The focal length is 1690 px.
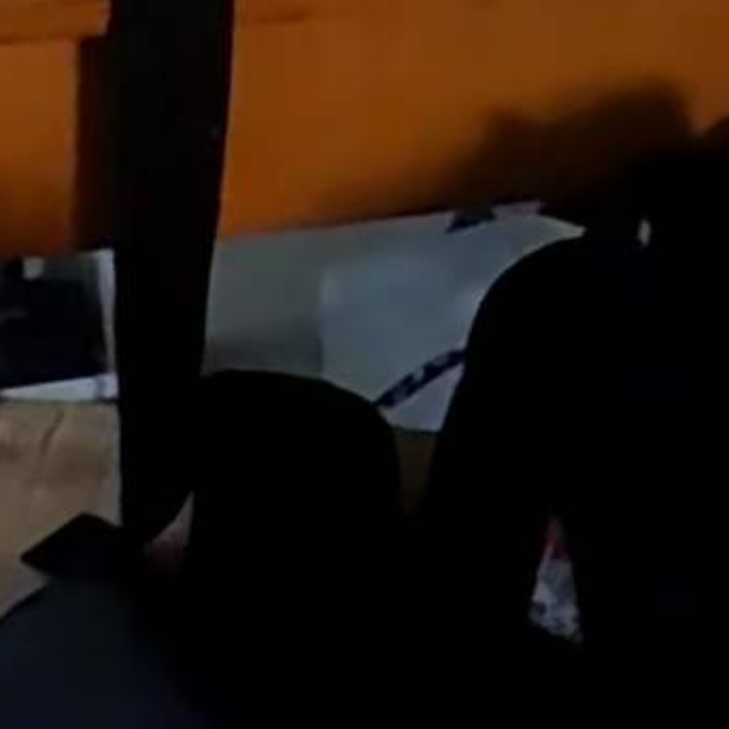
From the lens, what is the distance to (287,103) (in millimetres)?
483

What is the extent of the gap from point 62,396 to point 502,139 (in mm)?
285

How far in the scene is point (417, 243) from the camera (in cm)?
109.0

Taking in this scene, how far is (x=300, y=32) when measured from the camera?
17.91 inches

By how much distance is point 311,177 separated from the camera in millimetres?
514

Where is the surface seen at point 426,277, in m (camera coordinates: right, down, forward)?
(0.040, -0.057, 1.096)

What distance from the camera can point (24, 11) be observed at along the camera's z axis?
1.433 ft

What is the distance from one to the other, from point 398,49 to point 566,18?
5.1cm

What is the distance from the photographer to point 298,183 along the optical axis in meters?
0.515

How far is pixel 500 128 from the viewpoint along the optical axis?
51.4 centimetres

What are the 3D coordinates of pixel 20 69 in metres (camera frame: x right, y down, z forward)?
(-0.093, -0.080, 0.454)

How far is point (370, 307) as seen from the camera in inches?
43.64

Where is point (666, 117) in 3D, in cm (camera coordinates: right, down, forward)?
(9.6, -7.9, 53.4)

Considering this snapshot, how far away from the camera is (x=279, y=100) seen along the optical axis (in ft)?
1.579
